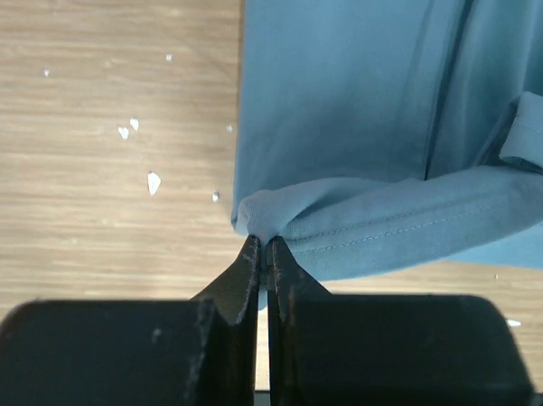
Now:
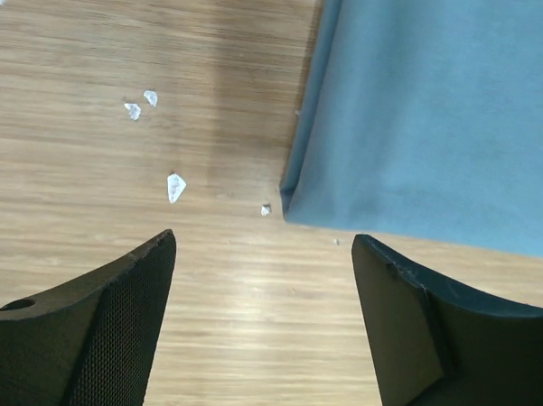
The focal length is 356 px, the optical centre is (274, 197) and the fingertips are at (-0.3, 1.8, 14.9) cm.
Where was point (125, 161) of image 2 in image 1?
[120, 166]
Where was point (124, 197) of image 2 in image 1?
[120, 191]
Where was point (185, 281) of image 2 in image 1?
[165, 255]
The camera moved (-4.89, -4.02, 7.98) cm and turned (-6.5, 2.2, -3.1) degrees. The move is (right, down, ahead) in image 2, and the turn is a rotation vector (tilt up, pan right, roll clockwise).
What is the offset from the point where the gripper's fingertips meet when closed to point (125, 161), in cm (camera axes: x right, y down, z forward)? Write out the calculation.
Same point in image 1: (120, 166)
Lens distortion: small
Without the rotation = (120, 166) rotated by (6.5, -2.2, 3.1) degrees = (104, 115)
Shift in y = 115 - 161 = -46 px
Pixels from centre = 115 - 197 = -82 px
Depth = (focal length · move down - pixels from centre · move ahead) / shift = (356 · (-4.02) - (-82) · 7.98) / (-46) = (-1431.12 - (-654.36)) / (-46) = -776.76 / (-46) = 16.9 cm
Right of the camera = (x - centre x) · depth / focal length = (125 - 274) · 16.9 / 356 = -7.1 cm
Down from the camera = (y - centre y) · depth / focal length = (161 - 197) · 16.9 / 356 = -1.7 cm
From the fingertips = (right, down, depth) - fingertips = (-7.1, -1.7, 16.9) - (-0.3, 1.8, 14.9) = (-6.8, -3.5, 2.0) cm
If I closed now, would that point be between the fingertips? no
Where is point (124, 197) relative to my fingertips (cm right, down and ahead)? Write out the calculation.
Same point in image 1: (120, 191)
Lens distortion: small
Without the rotation = (120, 191) rotated by (6.5, -2.2, 3.1) degrees = (104, 141)
Shift in y = 141 - 197 = -56 px
Pixels from centre = 141 - 197 = -56 px
Depth = (focal length · move down - pixels from centre · move ahead) / shift = (356 · (-4.02) - (-56) · 7.98) / (-56) = (-1431.12 - (-446.88)) / (-56) = -984.24 / (-56) = 17.6 cm
Right of the camera = (x - centre x) · depth / focal length = (124 - 274) · 17.6 / 356 = -7.4 cm
Down from the camera = (y - centre y) · depth / focal length = (197 - 197) · 17.6 / 356 = 0.0 cm
From the fingertips = (right, down, depth) - fingertips = (-7.4, 0.0, 17.6) - (-0.3, 1.8, 14.9) = (-7.1, -1.8, 2.7) cm
If I closed now, would that point be between the fingertips? no
